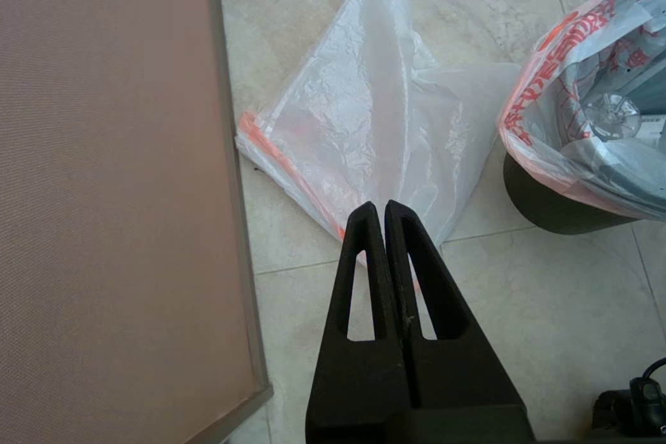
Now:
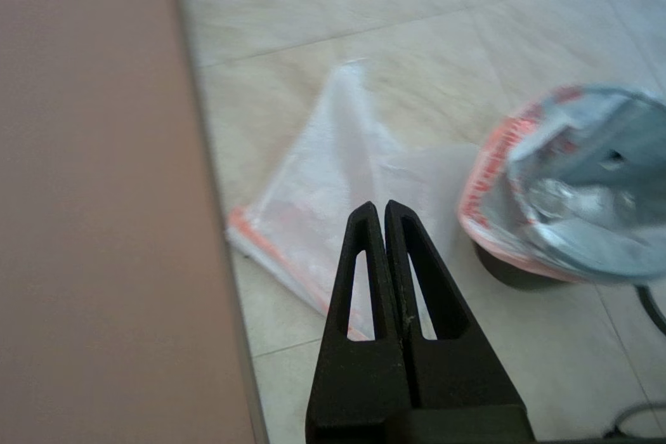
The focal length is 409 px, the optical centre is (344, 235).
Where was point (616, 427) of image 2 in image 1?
[632, 381]
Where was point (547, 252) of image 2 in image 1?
[598, 172]
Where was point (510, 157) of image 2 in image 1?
[570, 59]
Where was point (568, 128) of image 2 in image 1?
[641, 30]
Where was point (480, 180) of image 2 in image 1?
[529, 87]
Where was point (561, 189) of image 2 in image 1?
[624, 105]
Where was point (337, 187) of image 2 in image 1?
[360, 98]
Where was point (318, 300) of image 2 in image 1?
[329, 221]
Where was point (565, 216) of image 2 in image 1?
[624, 137]
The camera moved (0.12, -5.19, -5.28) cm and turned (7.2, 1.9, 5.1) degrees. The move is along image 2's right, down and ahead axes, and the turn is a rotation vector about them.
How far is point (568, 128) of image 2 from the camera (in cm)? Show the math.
Same point in image 1: (641, 30)
Lens distortion: too large to triangulate
Depth by eye ≈ 50.6 cm
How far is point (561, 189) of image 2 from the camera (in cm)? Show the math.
Same point in image 1: (624, 105)
Lens distortion: too large to triangulate
Depth by eye ≈ 51.7 cm
